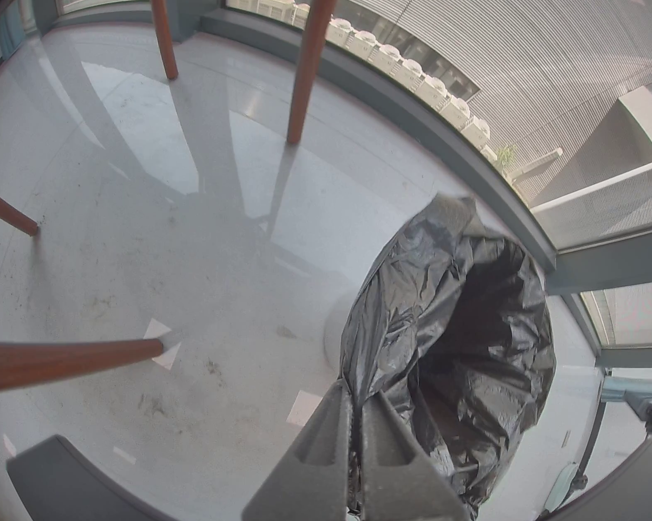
The spot at pixel (248, 299) is how far from the camera? Use a full sentence.
Answer: In camera coordinates, the spot at pixel (248, 299) has a depth of 31.4 cm.
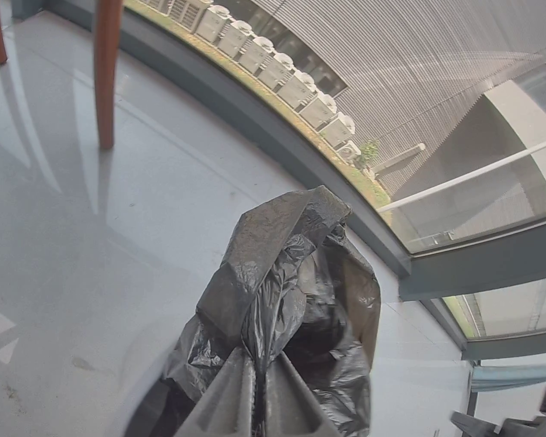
The spot at pixel (66, 97) is how far from the camera? Use a full sentence.
Answer: In camera coordinates, the spot at pixel (66, 97) has a depth of 27.6 cm.
